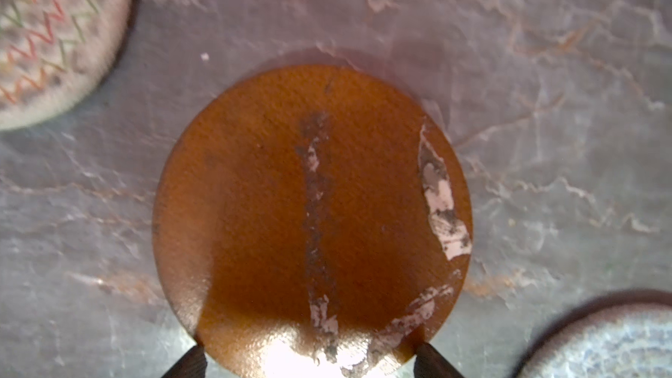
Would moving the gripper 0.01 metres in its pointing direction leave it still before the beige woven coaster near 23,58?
Yes
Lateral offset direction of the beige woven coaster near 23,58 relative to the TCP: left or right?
Left
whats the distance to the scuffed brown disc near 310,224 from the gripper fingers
About 0.048 metres
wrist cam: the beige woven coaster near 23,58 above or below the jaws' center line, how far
0.093 metres up
